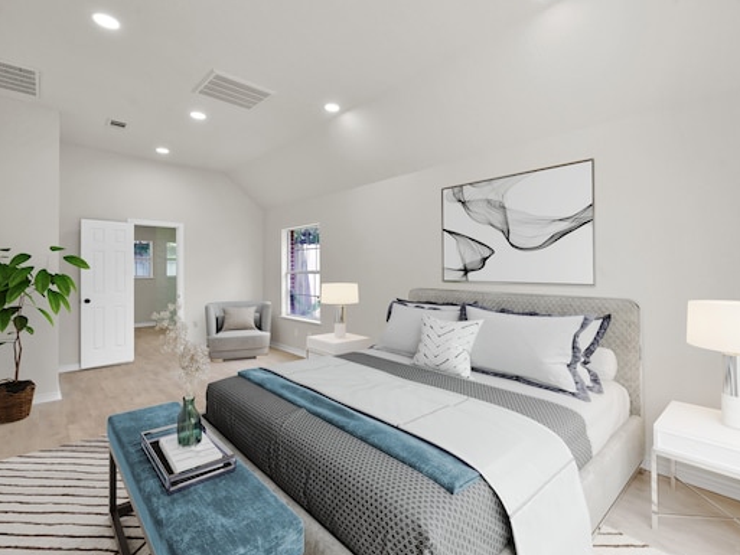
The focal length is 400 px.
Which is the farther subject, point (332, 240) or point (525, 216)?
point (332, 240)

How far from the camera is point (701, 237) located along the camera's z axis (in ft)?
7.22

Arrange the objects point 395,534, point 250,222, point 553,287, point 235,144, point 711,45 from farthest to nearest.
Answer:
1. point 250,222
2. point 235,144
3. point 553,287
4. point 711,45
5. point 395,534

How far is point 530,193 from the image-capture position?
119 inches

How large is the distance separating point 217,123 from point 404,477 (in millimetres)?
4082

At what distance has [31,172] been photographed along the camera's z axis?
12.7 ft

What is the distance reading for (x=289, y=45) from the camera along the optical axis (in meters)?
2.70

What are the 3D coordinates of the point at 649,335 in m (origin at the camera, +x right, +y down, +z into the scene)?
(1.81, 0.37, 2.43)

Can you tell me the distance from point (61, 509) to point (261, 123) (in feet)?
11.4

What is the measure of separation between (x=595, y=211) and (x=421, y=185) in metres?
1.69

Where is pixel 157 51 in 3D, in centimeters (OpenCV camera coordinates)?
(-148, -160, 287)

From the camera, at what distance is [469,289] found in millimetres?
3501

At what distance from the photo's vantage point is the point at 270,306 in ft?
20.1

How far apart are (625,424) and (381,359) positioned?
163 cm

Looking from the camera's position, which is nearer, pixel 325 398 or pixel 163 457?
pixel 163 457

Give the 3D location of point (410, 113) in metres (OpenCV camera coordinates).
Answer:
(0.36, -1.43, 3.38)

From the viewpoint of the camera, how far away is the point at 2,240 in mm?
3762

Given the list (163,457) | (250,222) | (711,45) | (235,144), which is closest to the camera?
(163,457)

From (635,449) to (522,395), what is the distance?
2.94 ft

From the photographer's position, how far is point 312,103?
361 centimetres

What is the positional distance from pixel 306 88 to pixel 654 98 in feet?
8.36

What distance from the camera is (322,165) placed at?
472 centimetres

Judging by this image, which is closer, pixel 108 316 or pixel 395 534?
pixel 395 534
